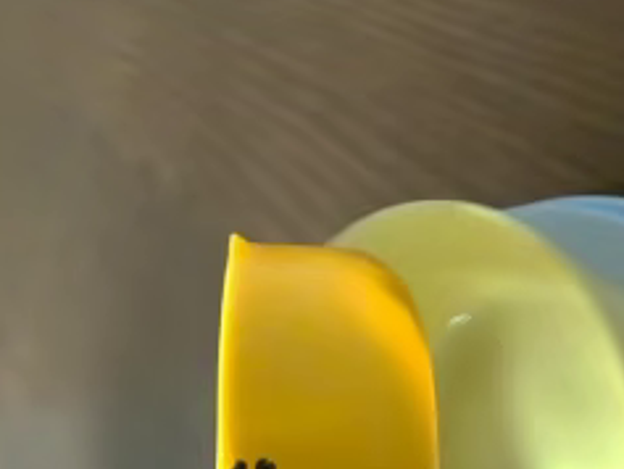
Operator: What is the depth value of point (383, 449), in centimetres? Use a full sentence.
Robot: Looking through the camera, point (383, 449) is about 11.6cm away.
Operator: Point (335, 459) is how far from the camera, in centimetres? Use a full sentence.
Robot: Relative to the camera, point (335, 459) sits at a depth of 11.3cm.
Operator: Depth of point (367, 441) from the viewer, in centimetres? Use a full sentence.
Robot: Point (367, 441) sits 11.5cm from the camera.
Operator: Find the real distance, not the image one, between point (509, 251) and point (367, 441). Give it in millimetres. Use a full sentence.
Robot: The vector from point (509, 251) to point (367, 441) has a length of 93mm.
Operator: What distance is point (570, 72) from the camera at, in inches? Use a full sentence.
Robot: Point (570, 72) has a depth from the camera of 11.4in.
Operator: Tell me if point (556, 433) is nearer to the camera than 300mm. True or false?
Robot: True.
